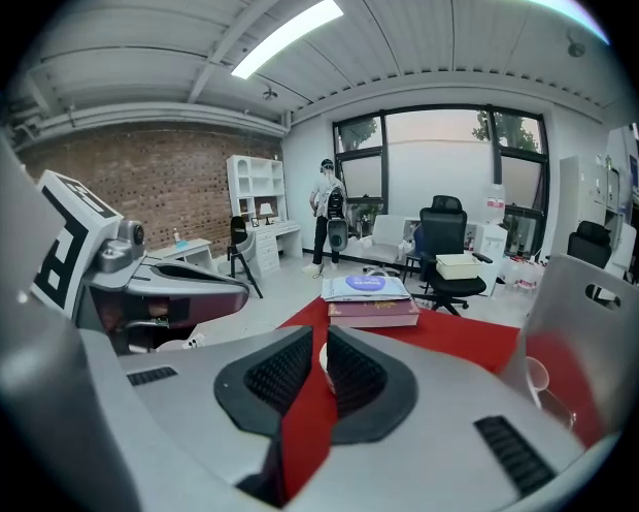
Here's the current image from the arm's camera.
Looking at this photo, is the spot at (342, 160) or the spot at (329, 227) farther from where the picture was taken?

The spot at (342, 160) is farther.

I'm trying to figure out if the spot at (332, 130) or the spot at (421, 127) is closer to the camera. Which?

Pretty sure it's the spot at (421, 127).

Is the spot at (225, 226) at less than 100 centimeters from the camera?

No

